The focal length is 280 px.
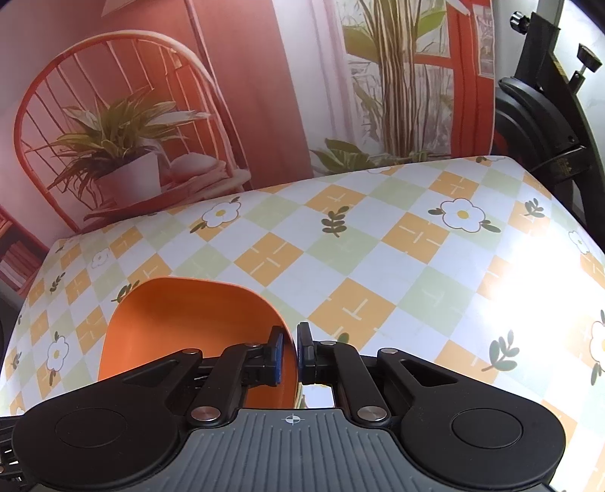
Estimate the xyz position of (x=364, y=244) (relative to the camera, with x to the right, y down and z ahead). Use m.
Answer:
(0.079, -0.021, 0.289)

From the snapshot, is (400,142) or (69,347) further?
(400,142)

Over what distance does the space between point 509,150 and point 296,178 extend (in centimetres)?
52.5

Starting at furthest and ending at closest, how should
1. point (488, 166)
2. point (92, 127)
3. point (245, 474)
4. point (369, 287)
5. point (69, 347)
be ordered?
point (92, 127) → point (488, 166) → point (69, 347) → point (369, 287) → point (245, 474)

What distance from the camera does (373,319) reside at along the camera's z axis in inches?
9.30

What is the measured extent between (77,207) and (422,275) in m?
0.64

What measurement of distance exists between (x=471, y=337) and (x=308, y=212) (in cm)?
22.9

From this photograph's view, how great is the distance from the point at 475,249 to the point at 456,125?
335 millimetres

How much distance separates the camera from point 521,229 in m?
0.25

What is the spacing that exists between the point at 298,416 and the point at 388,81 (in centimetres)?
49.5

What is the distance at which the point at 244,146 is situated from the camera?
1.528 feet

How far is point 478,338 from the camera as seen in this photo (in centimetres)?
19.8

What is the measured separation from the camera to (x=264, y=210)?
361mm

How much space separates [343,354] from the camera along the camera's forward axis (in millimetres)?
94

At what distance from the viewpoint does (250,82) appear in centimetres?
37.0

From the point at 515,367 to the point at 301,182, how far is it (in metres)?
0.35

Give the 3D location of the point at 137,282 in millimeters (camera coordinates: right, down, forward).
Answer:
(-200, 25, 334)

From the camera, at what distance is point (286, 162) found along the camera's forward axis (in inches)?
19.52

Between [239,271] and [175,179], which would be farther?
[175,179]

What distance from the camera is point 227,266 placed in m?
0.31

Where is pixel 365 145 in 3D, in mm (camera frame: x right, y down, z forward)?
(141, -218, 476)

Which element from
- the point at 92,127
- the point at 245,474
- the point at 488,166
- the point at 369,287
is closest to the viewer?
the point at 245,474

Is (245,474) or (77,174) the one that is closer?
(245,474)
